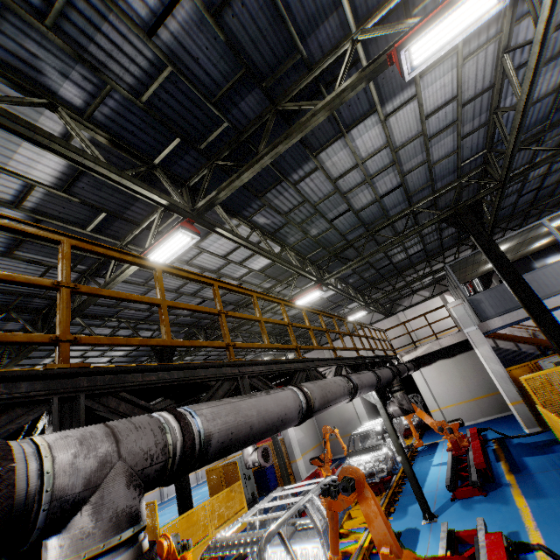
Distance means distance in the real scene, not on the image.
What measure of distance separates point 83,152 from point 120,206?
8.36 ft

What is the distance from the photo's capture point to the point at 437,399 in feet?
50.6

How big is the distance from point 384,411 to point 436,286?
1933cm

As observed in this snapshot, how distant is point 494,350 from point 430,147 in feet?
63.1

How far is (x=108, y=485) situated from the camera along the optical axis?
1564 mm

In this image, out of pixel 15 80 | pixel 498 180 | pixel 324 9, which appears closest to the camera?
pixel 15 80

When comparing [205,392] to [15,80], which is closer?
[205,392]

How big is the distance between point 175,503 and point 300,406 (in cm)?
2498

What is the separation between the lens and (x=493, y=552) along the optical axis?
14.0 ft

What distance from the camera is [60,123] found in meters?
5.11

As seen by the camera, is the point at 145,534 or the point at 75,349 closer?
the point at 145,534

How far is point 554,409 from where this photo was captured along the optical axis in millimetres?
7570

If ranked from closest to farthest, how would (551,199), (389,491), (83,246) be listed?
1. (83,246)
2. (389,491)
3. (551,199)

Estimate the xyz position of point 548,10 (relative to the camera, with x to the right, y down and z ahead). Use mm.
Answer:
(4647, -4662, 4852)

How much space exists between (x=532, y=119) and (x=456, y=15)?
25.0 feet

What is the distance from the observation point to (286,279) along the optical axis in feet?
45.7

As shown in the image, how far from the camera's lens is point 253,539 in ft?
14.8

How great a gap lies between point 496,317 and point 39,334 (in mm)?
15052

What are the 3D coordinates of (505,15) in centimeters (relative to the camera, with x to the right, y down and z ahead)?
(467, -549, 581)

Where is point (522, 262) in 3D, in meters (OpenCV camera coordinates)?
(18.44, -1.30, 21.27)

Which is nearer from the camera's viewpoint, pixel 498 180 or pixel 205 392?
pixel 205 392

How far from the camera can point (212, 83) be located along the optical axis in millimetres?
5301

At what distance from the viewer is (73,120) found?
498 centimetres
